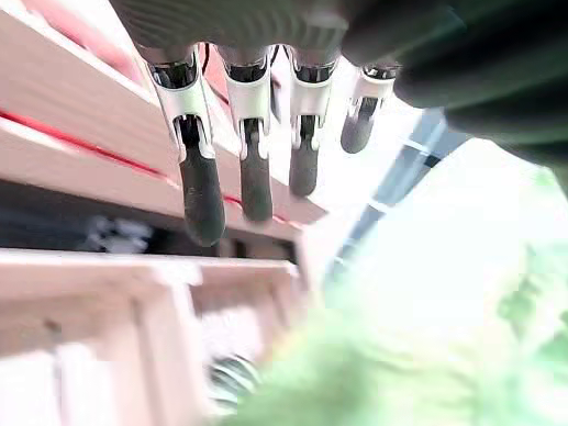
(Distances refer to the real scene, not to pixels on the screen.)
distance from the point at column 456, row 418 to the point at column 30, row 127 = 339 millimeters
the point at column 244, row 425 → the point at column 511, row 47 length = 138 millimeters
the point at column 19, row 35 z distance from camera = 214 millimeters
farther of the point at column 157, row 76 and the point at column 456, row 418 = The point at column 456, row 418
